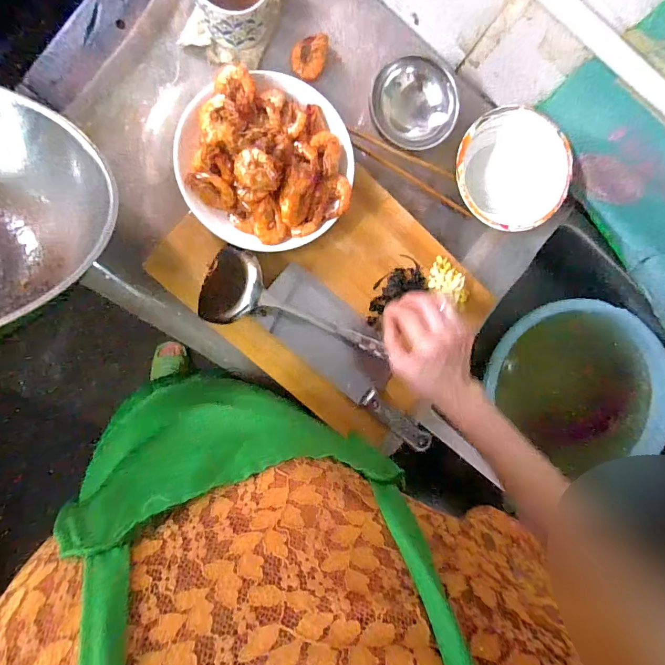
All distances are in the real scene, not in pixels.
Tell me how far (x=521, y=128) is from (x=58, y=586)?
0.645m

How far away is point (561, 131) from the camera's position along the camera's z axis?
508 millimetres

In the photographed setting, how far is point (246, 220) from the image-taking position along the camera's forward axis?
473 mm

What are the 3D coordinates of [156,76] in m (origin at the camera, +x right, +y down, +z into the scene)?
(-0.217, -0.314, 0.482)

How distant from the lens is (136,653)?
0.572ft

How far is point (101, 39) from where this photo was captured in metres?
0.473

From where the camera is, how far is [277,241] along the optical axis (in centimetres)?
46.8

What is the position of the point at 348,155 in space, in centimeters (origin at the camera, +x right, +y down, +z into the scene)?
(1.9, -21.5, 47.6)

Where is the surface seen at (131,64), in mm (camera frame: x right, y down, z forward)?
(-242, -323, 473)

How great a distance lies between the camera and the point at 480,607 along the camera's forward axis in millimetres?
198

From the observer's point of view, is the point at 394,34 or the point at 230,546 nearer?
the point at 230,546

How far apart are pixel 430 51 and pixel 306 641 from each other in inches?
26.21

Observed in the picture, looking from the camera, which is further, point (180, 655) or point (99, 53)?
point (99, 53)

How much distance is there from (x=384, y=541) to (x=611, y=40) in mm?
501

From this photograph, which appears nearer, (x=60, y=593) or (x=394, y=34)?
(x=60, y=593)

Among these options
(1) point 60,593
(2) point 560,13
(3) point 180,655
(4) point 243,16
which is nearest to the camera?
(3) point 180,655

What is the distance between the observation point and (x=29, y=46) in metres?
0.519

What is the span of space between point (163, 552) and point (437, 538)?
15.3cm

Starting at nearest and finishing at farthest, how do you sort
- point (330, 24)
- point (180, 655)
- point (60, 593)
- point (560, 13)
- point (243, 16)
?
point (180, 655)
point (60, 593)
point (560, 13)
point (243, 16)
point (330, 24)

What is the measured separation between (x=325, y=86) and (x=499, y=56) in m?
0.220

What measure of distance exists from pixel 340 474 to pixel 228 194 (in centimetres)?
34.8

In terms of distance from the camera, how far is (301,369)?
0.510 meters

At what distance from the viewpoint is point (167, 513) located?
0.225 meters
